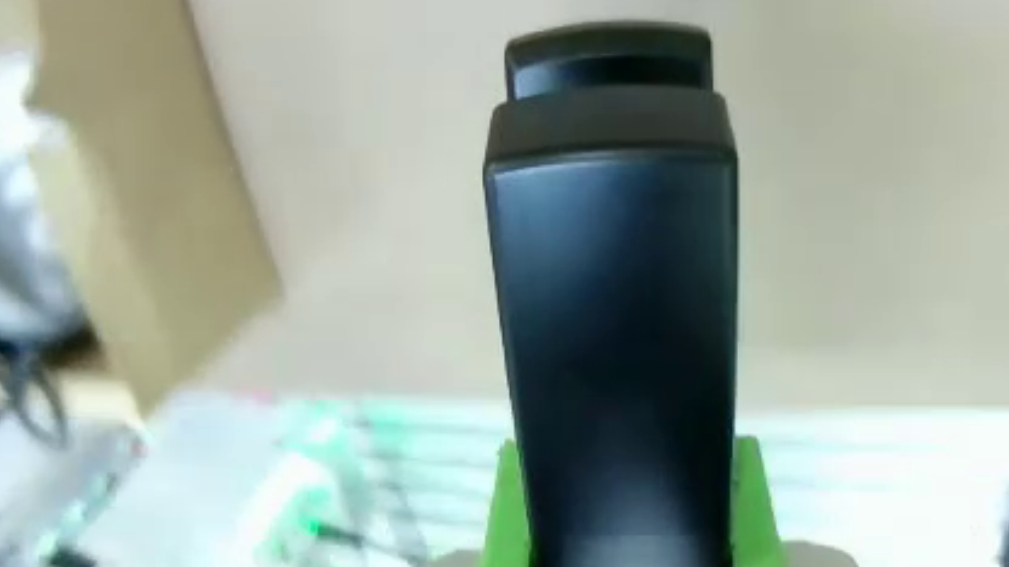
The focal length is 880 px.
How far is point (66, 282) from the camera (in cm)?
30.0
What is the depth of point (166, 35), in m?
0.27
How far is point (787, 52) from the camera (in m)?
0.22
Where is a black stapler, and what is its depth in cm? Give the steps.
Location: (612, 313)
Endpoints: (508, 377), (736, 377)
Span in the image = 736 - 508 = 228 px
True span ≈ 2.8 cm
Depth = focal length * true span / span in the image = 880 * 2.8 / 228 = 10.8 cm
